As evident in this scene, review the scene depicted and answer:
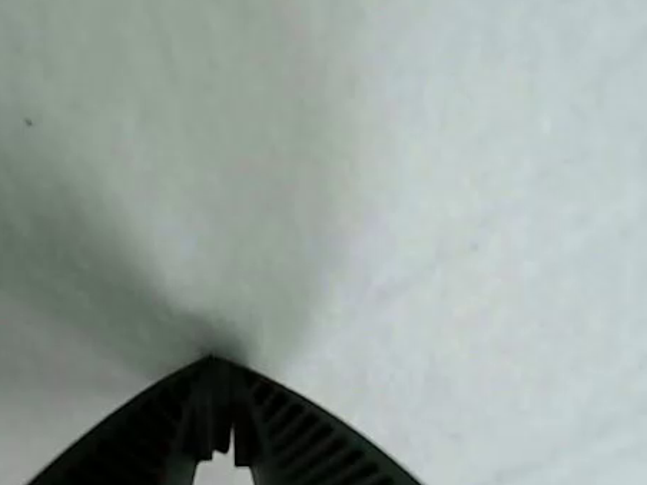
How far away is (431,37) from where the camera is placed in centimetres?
11.5

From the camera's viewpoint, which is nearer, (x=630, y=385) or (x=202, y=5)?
(x=202, y=5)

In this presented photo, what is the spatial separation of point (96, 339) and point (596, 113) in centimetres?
10.9

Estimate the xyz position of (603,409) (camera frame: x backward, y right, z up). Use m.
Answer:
(-0.165, 0.069, -0.042)

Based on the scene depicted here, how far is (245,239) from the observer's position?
0.422 feet

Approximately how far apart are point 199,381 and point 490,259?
0.214 feet

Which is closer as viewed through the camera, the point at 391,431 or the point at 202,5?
the point at 202,5

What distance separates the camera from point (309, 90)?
0.382 ft

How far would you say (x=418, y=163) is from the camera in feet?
0.41

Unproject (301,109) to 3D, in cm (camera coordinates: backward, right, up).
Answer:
(-11.8, -0.4, 2.4)

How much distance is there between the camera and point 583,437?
169 mm

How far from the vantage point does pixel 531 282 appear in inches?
5.64

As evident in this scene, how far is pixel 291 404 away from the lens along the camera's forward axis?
0.369ft

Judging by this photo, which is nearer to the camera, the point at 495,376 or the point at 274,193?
the point at 274,193

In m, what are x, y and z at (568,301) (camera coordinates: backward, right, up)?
(-0.147, 0.054, -0.013)

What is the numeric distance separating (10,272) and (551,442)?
0.447 ft

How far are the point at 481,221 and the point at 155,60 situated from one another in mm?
70

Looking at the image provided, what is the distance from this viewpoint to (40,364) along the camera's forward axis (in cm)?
13.7

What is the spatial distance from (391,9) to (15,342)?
0.327 ft

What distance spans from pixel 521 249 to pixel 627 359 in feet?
0.14

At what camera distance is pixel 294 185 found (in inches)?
4.91
